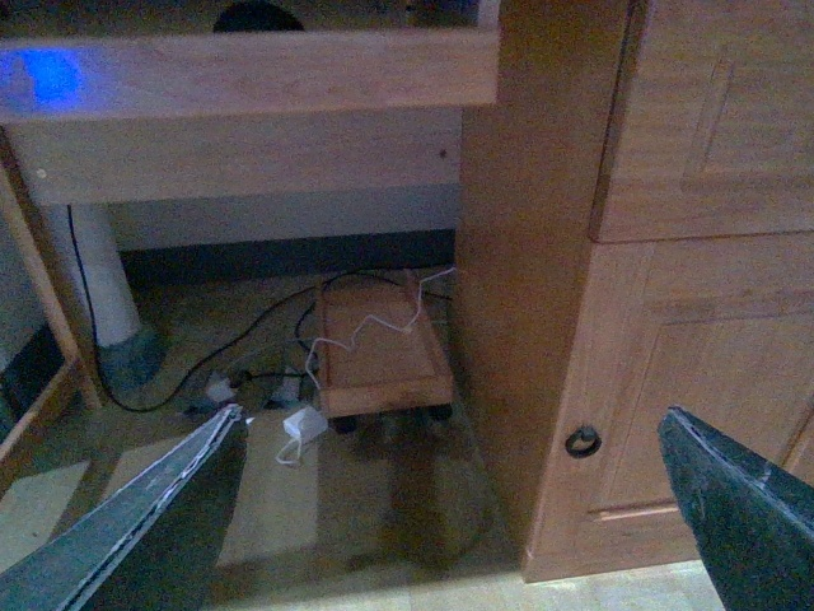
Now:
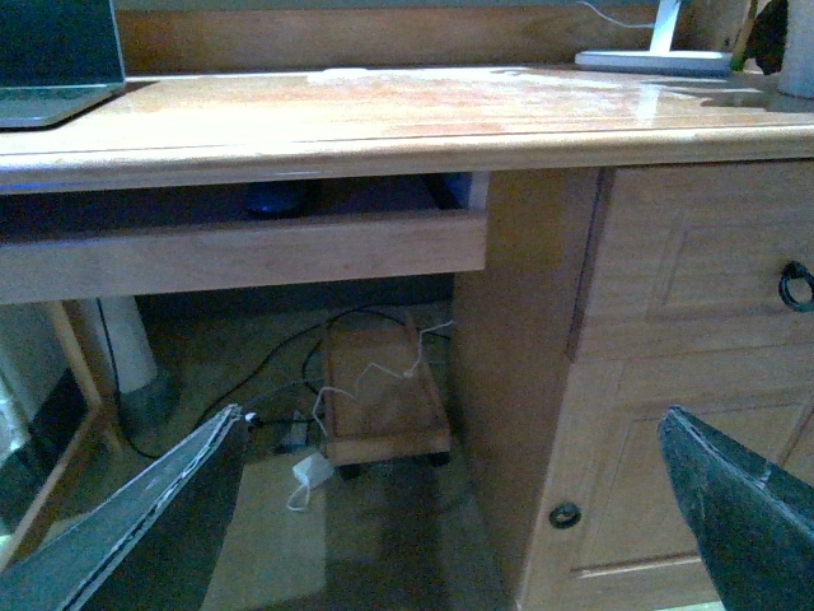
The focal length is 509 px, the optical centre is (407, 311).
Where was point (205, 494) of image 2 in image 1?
on the gripper
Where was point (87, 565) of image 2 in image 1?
on the gripper
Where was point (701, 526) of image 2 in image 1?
on the gripper
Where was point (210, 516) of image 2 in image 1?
on the gripper
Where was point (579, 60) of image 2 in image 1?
hidden
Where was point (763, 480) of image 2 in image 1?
on the gripper
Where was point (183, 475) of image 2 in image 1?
on the gripper
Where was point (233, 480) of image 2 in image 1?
on the gripper
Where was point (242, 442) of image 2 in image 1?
on the gripper
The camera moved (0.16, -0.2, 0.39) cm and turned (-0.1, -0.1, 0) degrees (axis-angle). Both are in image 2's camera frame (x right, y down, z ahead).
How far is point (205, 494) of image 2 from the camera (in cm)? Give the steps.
In image 1: it moves with the camera, so can't triangulate
Depth by eye ≈ 8.3 cm
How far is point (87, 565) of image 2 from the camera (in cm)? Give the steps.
In image 1: it moves with the camera, so can't triangulate
Depth by eye ≈ 6.1 cm
